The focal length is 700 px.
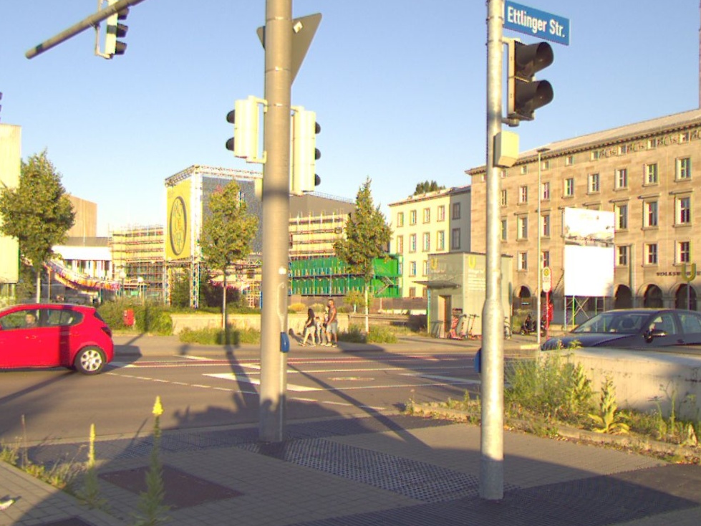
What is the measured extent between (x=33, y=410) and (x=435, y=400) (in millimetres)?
5697

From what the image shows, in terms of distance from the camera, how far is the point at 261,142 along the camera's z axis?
275 inches

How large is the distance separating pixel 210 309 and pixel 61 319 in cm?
2331

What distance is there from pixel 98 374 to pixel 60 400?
4.49 meters

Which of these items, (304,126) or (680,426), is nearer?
(304,126)

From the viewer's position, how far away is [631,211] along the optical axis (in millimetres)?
79970

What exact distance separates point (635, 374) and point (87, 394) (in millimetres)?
7910

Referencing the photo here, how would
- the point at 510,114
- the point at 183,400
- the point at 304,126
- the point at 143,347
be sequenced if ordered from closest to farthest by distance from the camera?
the point at 510,114
the point at 304,126
the point at 183,400
the point at 143,347

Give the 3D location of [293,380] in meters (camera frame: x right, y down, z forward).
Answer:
(-1.14, 2.19, 13.63)

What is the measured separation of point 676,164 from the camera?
82.1m

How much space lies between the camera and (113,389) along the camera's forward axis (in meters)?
11.5

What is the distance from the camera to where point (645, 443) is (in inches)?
280

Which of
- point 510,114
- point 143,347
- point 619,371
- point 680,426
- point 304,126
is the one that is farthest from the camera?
point 143,347

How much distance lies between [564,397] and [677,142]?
246ft

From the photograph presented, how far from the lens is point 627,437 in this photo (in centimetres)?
746

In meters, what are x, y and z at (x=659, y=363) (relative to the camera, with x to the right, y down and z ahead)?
(3.51, 1.11, 8.39)

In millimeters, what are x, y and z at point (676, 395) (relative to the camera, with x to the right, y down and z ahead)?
(3561, 1416, 8074)

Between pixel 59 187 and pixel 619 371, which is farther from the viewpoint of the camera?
pixel 59 187

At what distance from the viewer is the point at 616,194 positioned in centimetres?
8159

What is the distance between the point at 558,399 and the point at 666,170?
7516 cm

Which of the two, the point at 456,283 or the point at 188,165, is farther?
the point at 188,165

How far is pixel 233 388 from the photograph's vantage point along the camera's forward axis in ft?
39.8

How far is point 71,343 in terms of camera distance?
14198 millimetres
